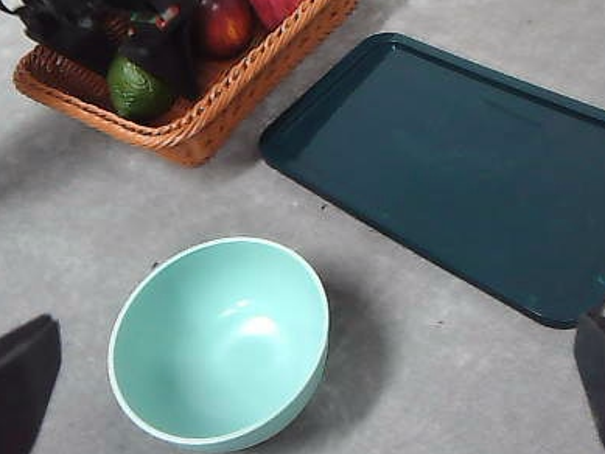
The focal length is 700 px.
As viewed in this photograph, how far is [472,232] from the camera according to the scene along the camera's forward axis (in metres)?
0.445

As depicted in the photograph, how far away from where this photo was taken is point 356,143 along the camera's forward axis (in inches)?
20.13

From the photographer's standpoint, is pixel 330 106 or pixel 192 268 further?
pixel 330 106

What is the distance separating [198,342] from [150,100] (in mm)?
200

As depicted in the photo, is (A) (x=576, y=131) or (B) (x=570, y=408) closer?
(B) (x=570, y=408)

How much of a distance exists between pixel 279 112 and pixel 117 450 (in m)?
0.272

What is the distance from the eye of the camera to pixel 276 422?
1.154 ft

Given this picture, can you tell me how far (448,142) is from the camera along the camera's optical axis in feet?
1.619

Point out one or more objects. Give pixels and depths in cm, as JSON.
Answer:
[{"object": "dark green rectangular plastic tray", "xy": [476, 170], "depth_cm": 47.4}, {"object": "pale teal ceramic bowl", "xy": [218, 341], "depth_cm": 43.2}]

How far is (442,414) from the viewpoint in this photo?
0.386 m

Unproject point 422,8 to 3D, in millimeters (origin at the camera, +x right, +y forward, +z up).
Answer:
(104, 595, 190)

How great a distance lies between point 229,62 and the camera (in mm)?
580

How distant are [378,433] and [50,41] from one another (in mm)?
347

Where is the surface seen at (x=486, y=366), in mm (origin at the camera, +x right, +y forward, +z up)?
(102, 396, -77)

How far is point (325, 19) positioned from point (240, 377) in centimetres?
30.5

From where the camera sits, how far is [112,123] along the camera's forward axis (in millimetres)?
497

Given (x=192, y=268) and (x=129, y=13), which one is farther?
(x=129, y=13)

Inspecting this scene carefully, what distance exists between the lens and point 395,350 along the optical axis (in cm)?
41.4
